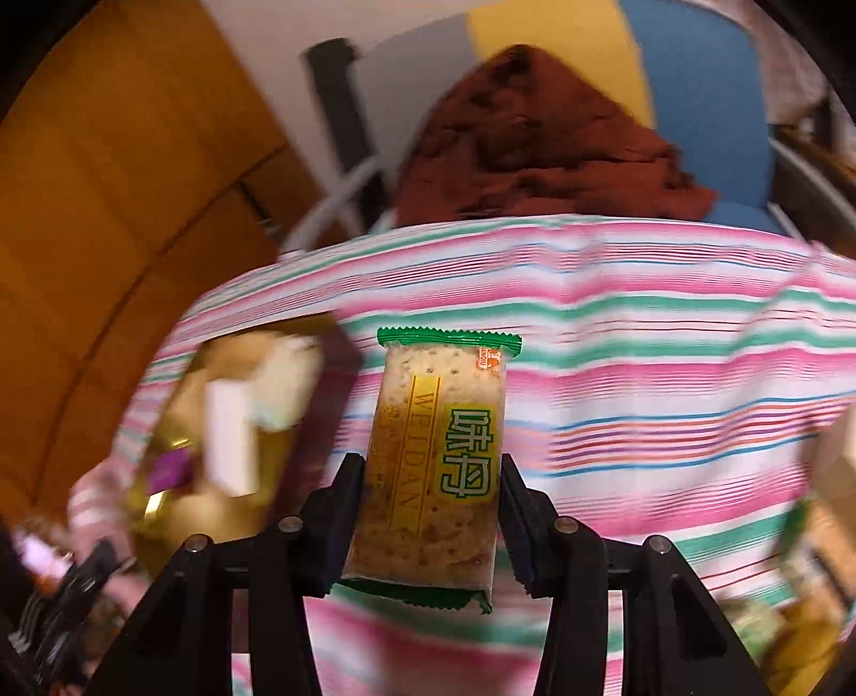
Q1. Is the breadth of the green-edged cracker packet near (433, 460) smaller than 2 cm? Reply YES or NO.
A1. NO.

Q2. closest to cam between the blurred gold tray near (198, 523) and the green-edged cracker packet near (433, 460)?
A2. The green-edged cracker packet.

